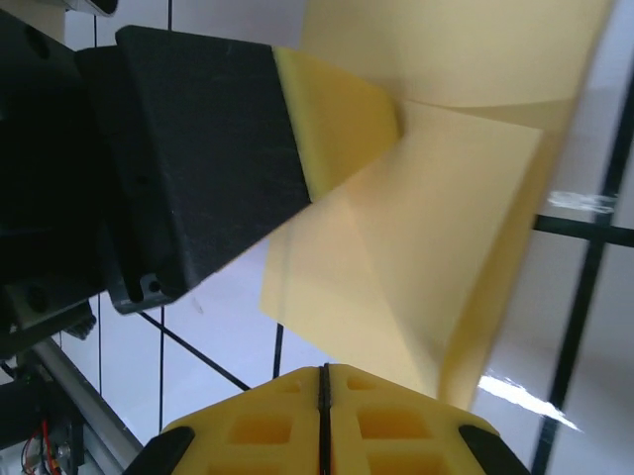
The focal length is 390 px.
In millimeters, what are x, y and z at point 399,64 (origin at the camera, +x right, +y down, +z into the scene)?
(25, -54, 118)

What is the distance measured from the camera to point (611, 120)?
0.283 feet

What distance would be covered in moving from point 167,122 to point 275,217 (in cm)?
3.1

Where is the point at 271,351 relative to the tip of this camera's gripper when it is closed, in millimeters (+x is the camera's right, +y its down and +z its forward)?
(-22, 14, 78)

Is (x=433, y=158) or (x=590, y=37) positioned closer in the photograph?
(x=590, y=37)

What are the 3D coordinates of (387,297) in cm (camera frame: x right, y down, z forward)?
(2.3, 1.8, 12.9)

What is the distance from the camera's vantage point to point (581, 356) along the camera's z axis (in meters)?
0.094

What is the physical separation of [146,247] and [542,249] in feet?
0.324

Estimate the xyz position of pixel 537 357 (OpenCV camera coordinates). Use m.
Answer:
(0.057, 0.030, 0.101)

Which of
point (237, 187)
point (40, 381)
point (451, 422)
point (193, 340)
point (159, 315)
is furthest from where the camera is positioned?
point (40, 381)

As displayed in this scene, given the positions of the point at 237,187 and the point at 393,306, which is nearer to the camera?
the point at 237,187

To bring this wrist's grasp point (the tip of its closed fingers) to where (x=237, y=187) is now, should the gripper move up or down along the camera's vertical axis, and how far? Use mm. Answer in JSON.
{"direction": "up", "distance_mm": 46}

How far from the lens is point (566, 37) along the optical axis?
0.090 m

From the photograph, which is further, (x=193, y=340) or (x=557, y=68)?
(x=193, y=340)

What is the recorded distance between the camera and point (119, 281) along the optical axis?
0.309ft

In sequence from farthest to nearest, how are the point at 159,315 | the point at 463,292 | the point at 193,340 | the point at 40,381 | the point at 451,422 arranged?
the point at 40,381
the point at 159,315
the point at 193,340
the point at 463,292
the point at 451,422

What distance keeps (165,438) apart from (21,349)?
42 millimetres

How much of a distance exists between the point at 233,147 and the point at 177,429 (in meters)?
0.056

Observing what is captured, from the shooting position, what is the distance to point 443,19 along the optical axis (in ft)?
0.356

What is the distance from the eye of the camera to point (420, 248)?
0.120 meters

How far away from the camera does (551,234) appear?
96mm

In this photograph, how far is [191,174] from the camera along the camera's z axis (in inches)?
3.35

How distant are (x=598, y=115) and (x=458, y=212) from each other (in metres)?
0.039

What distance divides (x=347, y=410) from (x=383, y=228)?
7.1cm

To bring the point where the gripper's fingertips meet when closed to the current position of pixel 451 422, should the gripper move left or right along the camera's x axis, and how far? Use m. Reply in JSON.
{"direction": "right", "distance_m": 0.020}

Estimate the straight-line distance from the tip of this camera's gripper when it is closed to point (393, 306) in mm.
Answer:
44

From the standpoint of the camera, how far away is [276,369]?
17.0 centimetres
